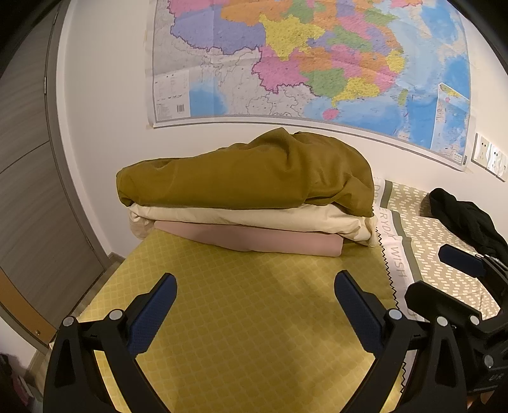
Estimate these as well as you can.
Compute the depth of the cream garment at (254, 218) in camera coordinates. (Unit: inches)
9.9 in

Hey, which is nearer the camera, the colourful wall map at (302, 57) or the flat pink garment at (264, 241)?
The flat pink garment

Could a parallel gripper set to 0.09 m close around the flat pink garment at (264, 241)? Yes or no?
Yes

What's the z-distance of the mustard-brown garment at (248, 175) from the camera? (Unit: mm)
239 mm

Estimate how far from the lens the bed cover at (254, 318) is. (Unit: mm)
194 mm

